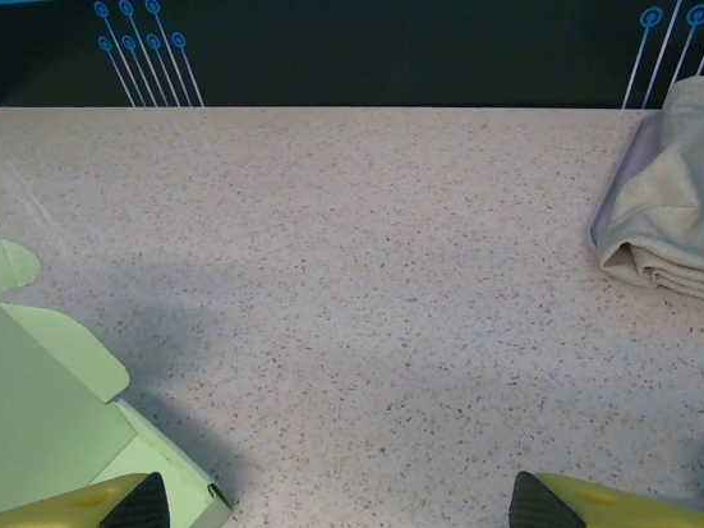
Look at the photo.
Which way should the paper box near <27, 422> slide to reach the nearer side edge of the photo, right or left?
(1) left
(2) right
-> 1
If the image were cropped to keep only x < width / 2, would the part of the cloth near <671, 233> be cut out?
(1) yes
(2) no
-> 1
Would turning the camera left swing it away from or toward the cloth near <671, 233>?
(1) away from
(2) toward
-> 1
